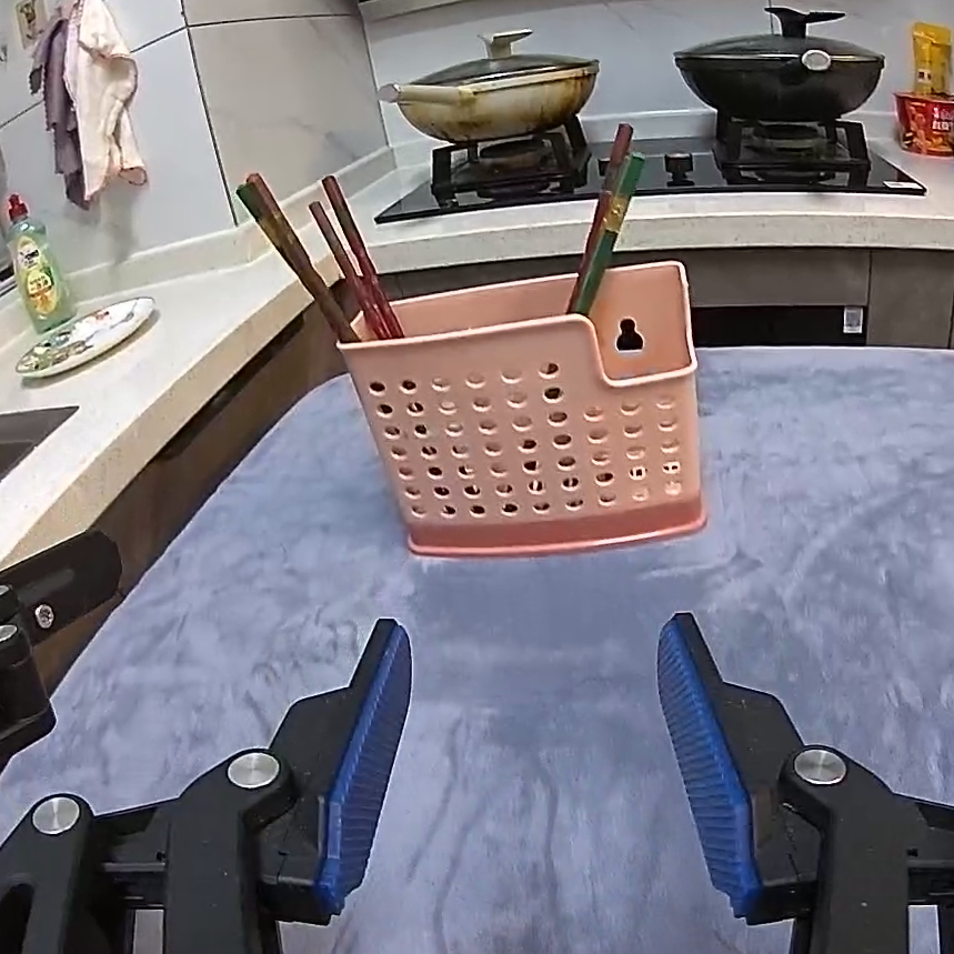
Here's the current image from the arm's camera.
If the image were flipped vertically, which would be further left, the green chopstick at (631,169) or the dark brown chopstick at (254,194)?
the dark brown chopstick

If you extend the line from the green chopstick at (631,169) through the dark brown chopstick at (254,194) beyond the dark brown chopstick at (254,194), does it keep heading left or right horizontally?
left

